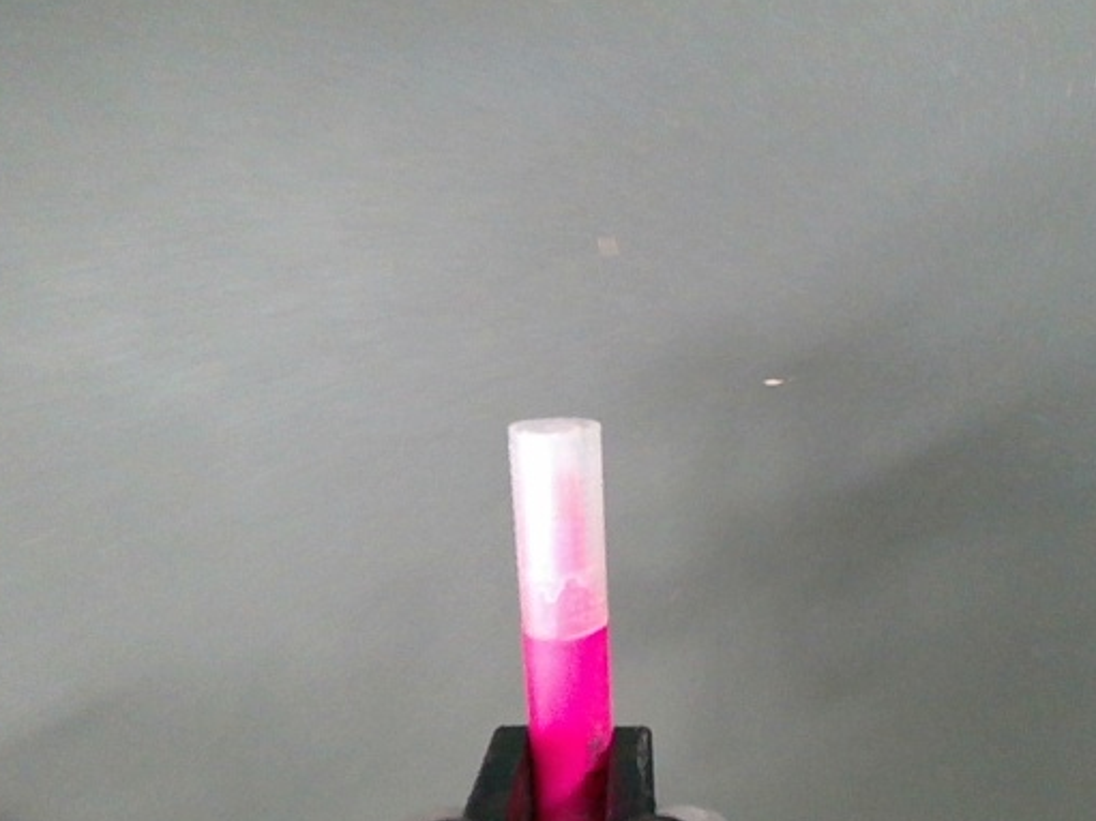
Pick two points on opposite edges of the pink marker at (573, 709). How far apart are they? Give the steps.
Physical size ≈ 1.4 cm
Endpoints: (530, 712), (610, 708)
Size in pixels = √((610 − 530)² + (712 − 708)²) = 80 px
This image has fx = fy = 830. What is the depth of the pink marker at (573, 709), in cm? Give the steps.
Depth = focal length × physical size / size in pixels = 830 × 1.4 / 80 = 14.5 cm
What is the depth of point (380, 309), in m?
0.283
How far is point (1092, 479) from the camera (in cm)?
30.8
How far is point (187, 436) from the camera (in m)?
0.290
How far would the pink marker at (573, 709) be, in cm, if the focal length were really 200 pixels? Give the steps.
Depth = focal length × physical size / size in pixels = 200 × 1.4 / 80 = 3.5 cm
